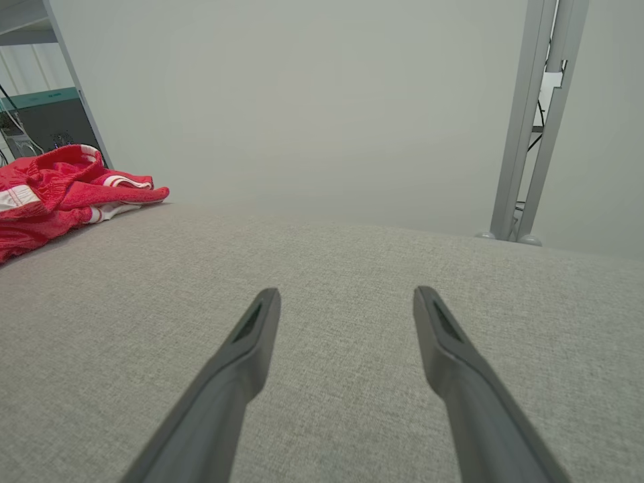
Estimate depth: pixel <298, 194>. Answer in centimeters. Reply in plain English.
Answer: Approximately 72.4 cm.
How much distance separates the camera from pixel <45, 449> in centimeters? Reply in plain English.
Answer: The depth is 14.5 cm.
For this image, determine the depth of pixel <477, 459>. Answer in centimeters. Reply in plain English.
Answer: That's 5.7 cm.
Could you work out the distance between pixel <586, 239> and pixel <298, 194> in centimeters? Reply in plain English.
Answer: About 53.6 cm apart.
